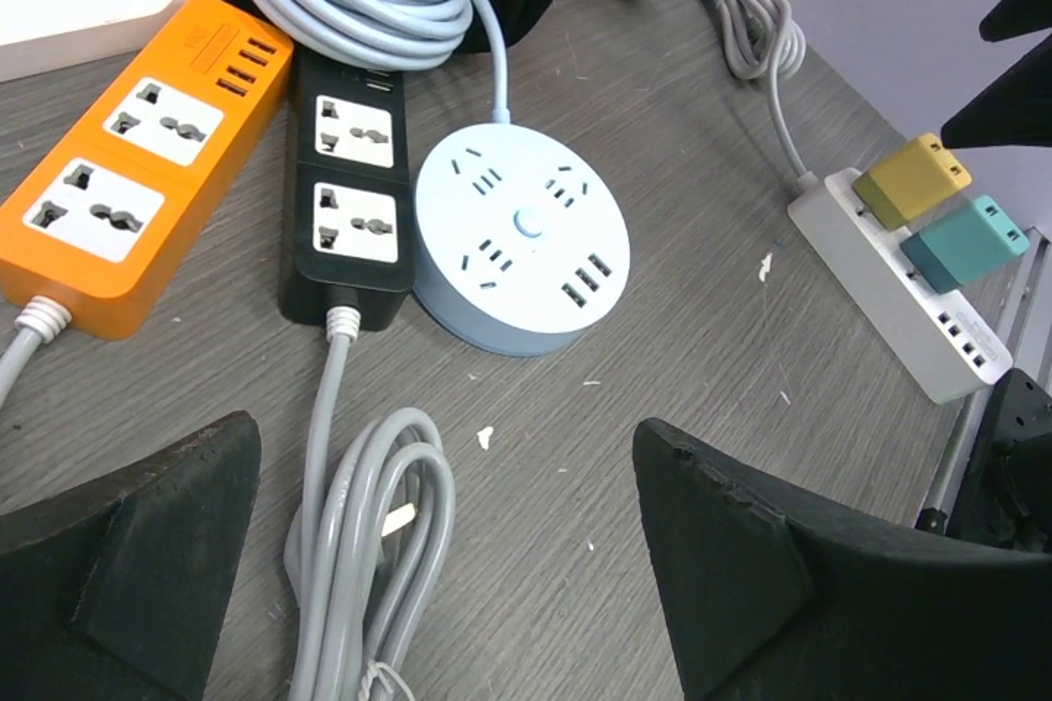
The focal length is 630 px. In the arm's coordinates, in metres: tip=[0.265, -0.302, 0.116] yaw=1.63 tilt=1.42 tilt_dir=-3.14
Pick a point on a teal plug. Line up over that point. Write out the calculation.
Teal plug: at (973, 240)
Spot straight below the gripper: (383, 502)
Error right in the image: about 0.334 m
Error up in the image: about 0.181 m
Image right, in the arm's axes = (cos(yaw), sin(yaw)) = (cos(1.63), sin(1.63)) = (-0.059, 0.998)
Image up, in the arm's axes = (-sin(yaw), cos(yaw)) = (-0.998, -0.059)
Move = error right * image right + error up * image up = 0.334 * (-0.059, 0.998) + 0.181 * (-0.998, -0.059) = (-0.200, 0.323) m
New position = tip + move = (0.265, -0.302) + (-0.200, 0.323) = (0.065, 0.021) m
Length of the move = sqrt((-0.200)^2 + 0.323^2) = 0.380 m
Lined up to begin with (within 0.02 m)? 0.380 >= 0.02, so no
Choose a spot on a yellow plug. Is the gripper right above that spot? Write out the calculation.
Yellow plug: at (918, 175)
Spot straight below the gripper: (383, 502)
Error right in the image: about 0.309 m
Error up in the image: about 0.222 m
Image right, in the arm's axes = (cos(yaw), sin(yaw)) = (cos(1.63), sin(1.63)) = (-0.059, 0.998)
Image up, in the arm's axes = (-sin(yaw), cos(yaw)) = (-0.998, -0.059)
Move = error right * image right + error up * image up = 0.309 * (-0.059, 0.998) + 0.222 * (-0.998, -0.059) = (-0.240, 0.295) m
New position = tip + move = (0.265, -0.302) + (-0.240, 0.295) = (0.025, -0.007) m
Length of the move = sqrt((-0.240)^2 + 0.295^2) = 0.380 m
Lined up (within 0.02 m)? 0.380 >= 0.02, so no
